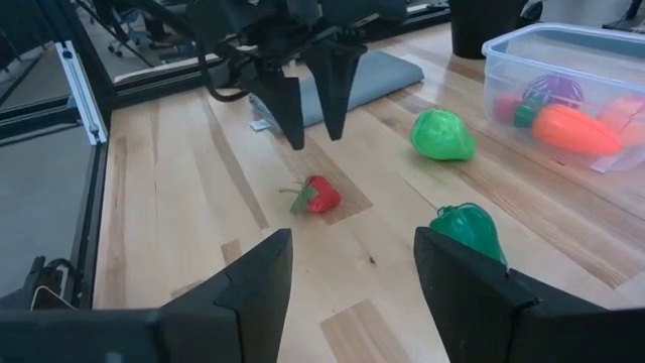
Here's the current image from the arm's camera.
> If the strawberry @ (x=318, y=197) got shoved away from the purple striped toy, would it move to the right from the camera's view?
no
> If a person has spotted the purple striped toy, is looking rightward in the picture the right advice for finding the strawberry @ (x=318, y=197)?
no
> In a Cartesian frame with y pointing up over the image, would subtracting the y of the purple striped toy from the y of the strawberry @ (x=318, y=197) give a negative or positive number?
negative
> After turning the picture upside down, would the purple striped toy end up nearer the bottom edge than the strawberry @ (x=318, y=197)?
yes
